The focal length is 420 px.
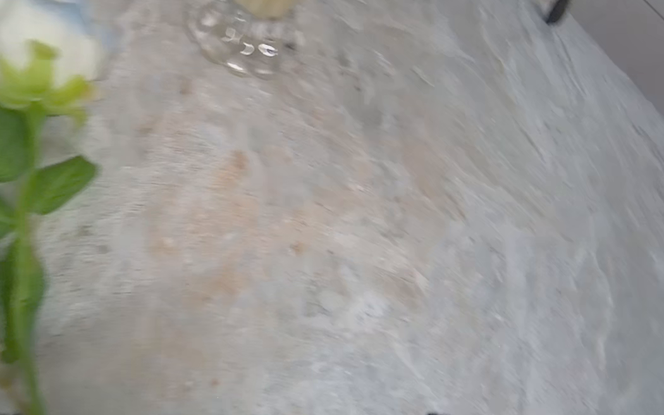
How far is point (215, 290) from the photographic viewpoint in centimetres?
20.8

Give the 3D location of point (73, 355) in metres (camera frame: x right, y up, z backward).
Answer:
(-0.110, -0.060, -0.163)

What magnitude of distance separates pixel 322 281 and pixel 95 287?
11.9 centimetres

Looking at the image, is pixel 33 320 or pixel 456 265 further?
pixel 456 265

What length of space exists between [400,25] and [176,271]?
304 millimetres

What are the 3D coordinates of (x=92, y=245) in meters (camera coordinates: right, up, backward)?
(-0.115, -0.018, -0.185)

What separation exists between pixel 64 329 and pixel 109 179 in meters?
0.074

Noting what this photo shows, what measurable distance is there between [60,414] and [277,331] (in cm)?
10.3

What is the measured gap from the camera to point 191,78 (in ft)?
0.850

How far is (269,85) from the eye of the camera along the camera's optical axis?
0.951 ft

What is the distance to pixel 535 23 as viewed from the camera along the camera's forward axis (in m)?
0.526

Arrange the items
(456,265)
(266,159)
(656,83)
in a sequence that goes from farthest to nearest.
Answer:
(656,83)
(456,265)
(266,159)

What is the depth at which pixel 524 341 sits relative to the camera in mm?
298

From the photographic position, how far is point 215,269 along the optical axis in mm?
213

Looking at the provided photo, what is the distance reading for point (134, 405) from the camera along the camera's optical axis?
0.168 meters

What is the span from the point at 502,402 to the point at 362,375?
87 mm

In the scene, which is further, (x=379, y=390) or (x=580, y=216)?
(x=580, y=216)

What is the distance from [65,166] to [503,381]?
261 millimetres

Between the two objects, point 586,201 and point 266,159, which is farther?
point 586,201

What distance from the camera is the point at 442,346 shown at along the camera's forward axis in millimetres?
265

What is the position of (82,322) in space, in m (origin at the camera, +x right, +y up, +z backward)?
(-0.110, -0.048, -0.169)

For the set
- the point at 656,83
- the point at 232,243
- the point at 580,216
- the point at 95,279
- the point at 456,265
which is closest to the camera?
the point at 95,279

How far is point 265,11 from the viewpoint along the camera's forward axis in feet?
0.868
